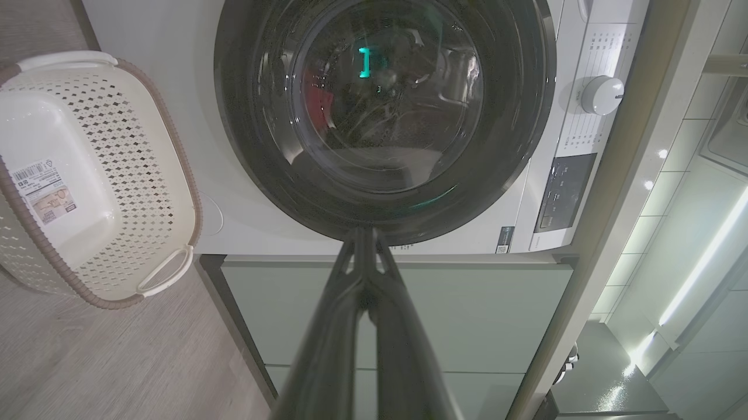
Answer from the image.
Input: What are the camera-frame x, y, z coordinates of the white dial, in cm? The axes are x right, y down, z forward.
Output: (34.6, -16.6, 41.5)
